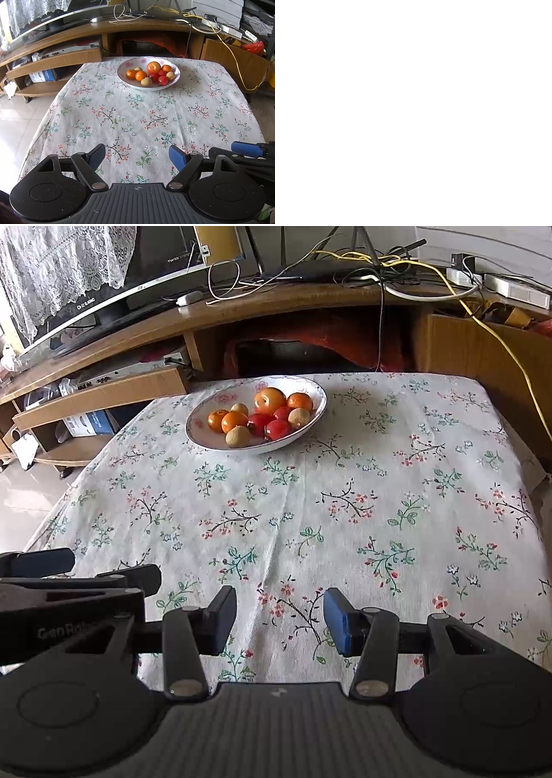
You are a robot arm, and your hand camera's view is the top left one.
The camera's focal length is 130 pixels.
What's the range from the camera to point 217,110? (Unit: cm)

29.6cm

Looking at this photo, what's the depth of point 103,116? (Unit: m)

0.293m

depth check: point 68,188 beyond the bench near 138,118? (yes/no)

no

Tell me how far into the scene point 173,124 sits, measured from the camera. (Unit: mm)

277mm

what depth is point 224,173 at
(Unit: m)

0.059m

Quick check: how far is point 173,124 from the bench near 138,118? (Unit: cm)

7.8cm

